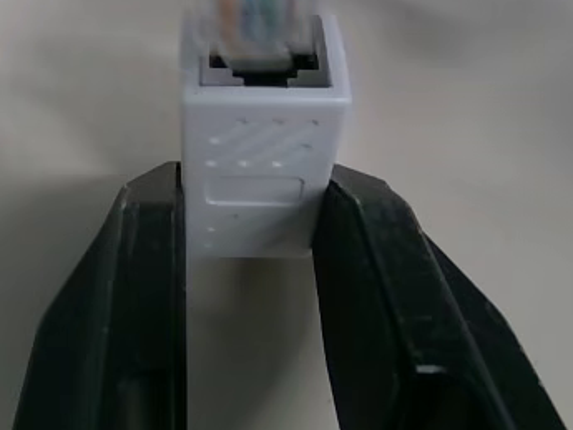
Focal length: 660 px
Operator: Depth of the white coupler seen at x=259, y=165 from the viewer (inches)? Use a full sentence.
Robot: The camera is separated from the white coupler seen at x=259, y=165 by 3.2 inches.
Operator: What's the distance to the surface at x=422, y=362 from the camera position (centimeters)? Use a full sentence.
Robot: Looking through the camera, the surface at x=422, y=362 is about 6.4 centimeters away.
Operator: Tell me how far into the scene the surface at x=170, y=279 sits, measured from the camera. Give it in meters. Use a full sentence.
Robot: The surface at x=170, y=279 lies at roughly 0.068 meters from the camera.
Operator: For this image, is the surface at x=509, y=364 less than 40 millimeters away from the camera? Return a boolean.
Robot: False
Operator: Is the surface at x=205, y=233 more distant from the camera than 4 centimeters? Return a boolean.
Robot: True
